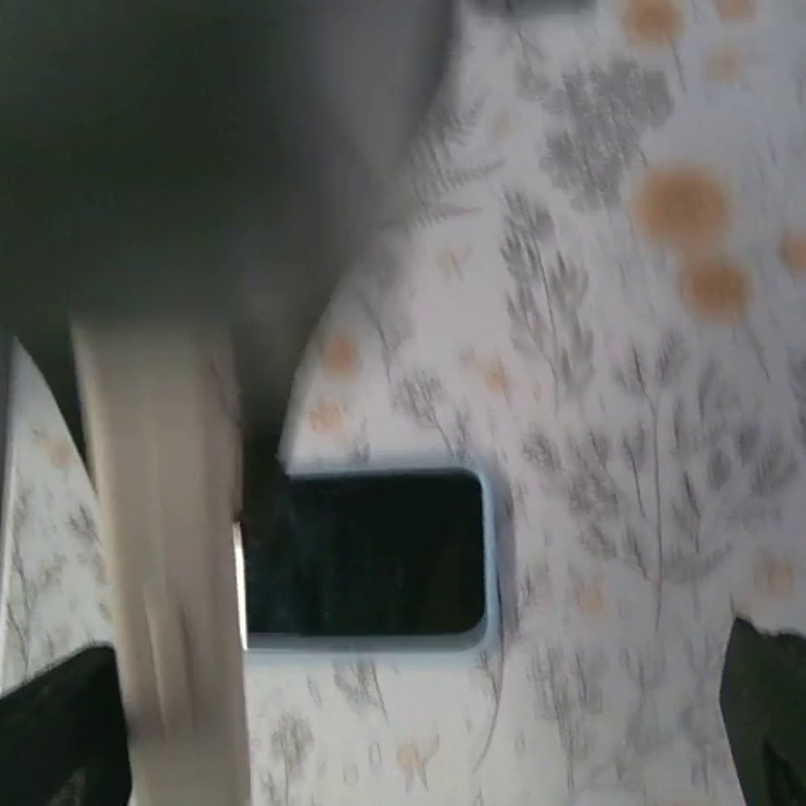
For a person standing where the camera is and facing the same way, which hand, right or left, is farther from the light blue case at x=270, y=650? right
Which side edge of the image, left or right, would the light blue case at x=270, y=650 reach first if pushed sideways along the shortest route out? left
